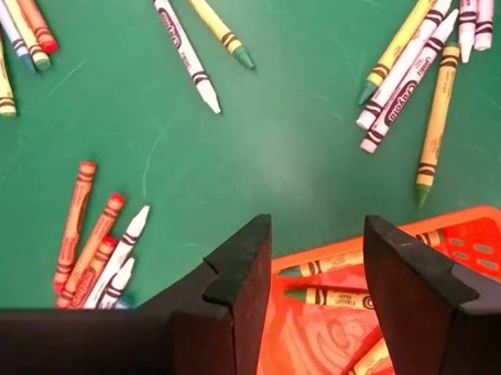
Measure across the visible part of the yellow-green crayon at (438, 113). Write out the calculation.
Actual size ≈ 9.0 cm
Opposite edges: (419, 206), (453, 44)
Apparent size = √((453 - 419)² + (206 - 44)²) = 166 px
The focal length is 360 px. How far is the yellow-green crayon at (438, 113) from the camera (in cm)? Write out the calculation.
Depth = focal length × actual size / apparent size = 360 × 9.0 / 166 = 19.5 cm
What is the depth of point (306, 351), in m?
0.207
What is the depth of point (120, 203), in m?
0.224
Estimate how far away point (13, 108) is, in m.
0.237
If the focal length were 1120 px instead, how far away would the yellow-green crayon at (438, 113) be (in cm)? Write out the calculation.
Depth = focal length × actual size / apparent size = 1120 × 9.0 / 166 = 60.7 cm
